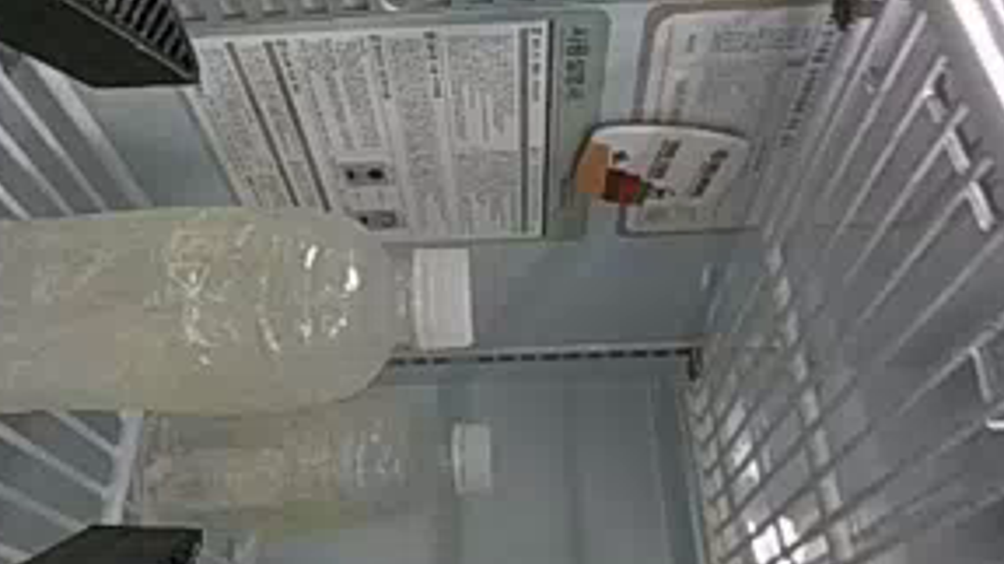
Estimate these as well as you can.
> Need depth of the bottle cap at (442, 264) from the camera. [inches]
8.9 in.
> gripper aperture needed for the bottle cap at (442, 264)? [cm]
1.7 cm.
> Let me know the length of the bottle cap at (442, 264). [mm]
30 mm.
